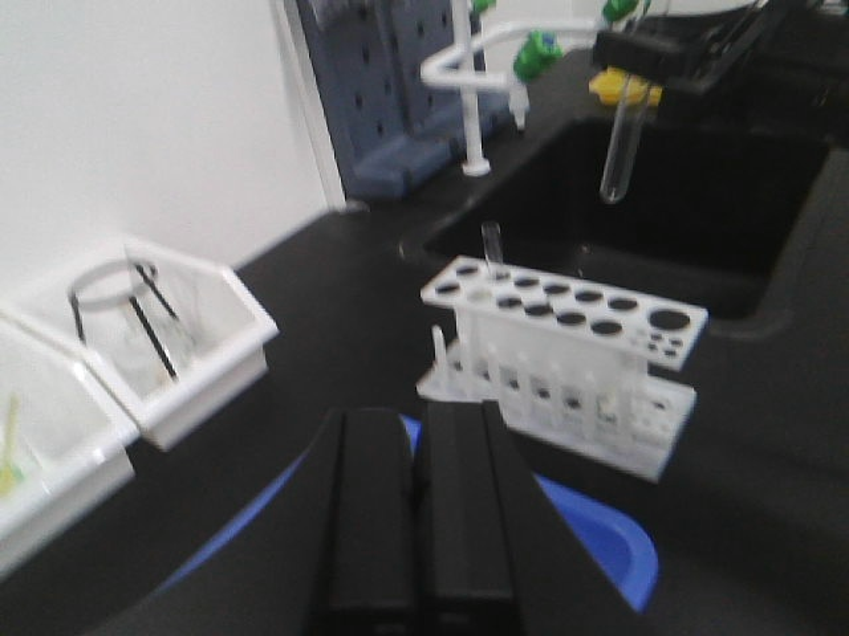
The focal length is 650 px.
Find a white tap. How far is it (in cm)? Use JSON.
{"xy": [478, 80], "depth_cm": 80.4}
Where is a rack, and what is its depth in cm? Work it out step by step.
Location: (571, 358)
Opposite edges: (459, 340), (694, 398)
Size in the image = √((694 − 459)² + (398 − 340)²) = 242 px
Actual size ≈ 20.1 cm
Distance from the camera = focal length × actual size ÷ size in the image = 650 × 20.1 ÷ 242 = 54.0 cm
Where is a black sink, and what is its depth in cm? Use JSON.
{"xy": [690, 199], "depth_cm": 106.0}
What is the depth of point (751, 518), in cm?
45.5
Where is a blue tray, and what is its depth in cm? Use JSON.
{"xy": [597, 530], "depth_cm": 43.8}
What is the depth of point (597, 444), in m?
0.520
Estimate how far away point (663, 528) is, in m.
0.459
